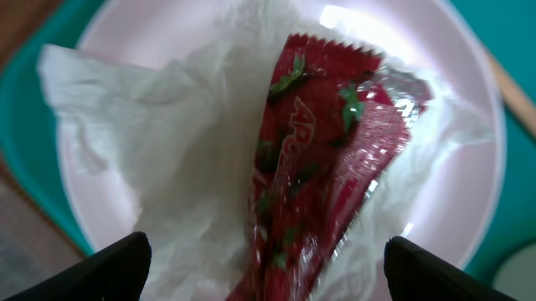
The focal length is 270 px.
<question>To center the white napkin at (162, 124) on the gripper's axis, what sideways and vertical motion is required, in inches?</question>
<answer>Go 2.0 inches to the left and 1.0 inches up.</answer>
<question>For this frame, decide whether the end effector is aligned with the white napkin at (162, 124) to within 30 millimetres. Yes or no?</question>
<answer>no</answer>
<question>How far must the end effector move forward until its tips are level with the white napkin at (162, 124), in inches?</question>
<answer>2.0 inches in the pointing direction.</answer>
